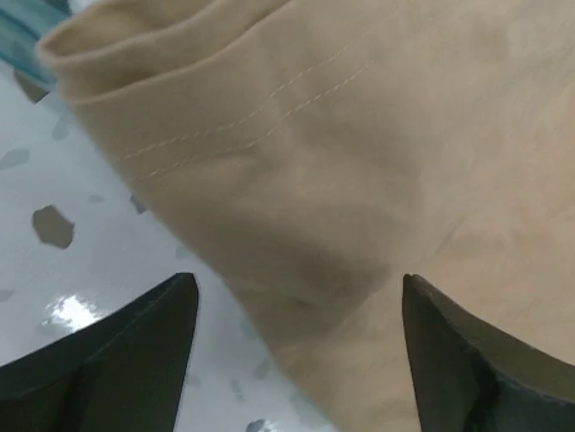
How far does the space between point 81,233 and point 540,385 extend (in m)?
0.186

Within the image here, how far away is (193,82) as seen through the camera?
0.096m

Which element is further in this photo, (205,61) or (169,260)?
(169,260)

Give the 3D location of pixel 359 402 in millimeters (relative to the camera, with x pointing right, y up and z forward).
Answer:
(32, -81, 213)

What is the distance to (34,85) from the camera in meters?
0.211

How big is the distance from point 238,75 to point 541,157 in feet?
0.588

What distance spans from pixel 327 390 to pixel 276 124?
5.62 inches

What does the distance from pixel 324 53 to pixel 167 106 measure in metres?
0.036

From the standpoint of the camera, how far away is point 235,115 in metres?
0.103

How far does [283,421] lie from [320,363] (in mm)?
29

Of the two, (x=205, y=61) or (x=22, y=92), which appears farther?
(x=22, y=92)

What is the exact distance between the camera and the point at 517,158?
21.9 centimetres

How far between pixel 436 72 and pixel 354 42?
1.18 inches

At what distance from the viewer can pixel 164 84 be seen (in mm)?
95

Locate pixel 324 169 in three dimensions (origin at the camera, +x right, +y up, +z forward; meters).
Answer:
(0.009, 0.011, 0.122)

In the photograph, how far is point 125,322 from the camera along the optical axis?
0.345 ft

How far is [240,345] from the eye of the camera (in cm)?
21.1

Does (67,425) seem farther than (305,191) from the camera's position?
No

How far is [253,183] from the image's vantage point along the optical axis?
0.375 ft

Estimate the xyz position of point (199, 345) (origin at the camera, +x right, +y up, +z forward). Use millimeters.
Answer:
(-37, -54, 210)

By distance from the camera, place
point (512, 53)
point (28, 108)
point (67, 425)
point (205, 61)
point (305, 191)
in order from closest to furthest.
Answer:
point (67, 425)
point (205, 61)
point (305, 191)
point (512, 53)
point (28, 108)

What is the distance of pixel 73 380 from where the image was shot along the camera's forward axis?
7.8 centimetres

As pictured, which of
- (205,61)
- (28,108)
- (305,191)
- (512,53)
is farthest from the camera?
(28,108)
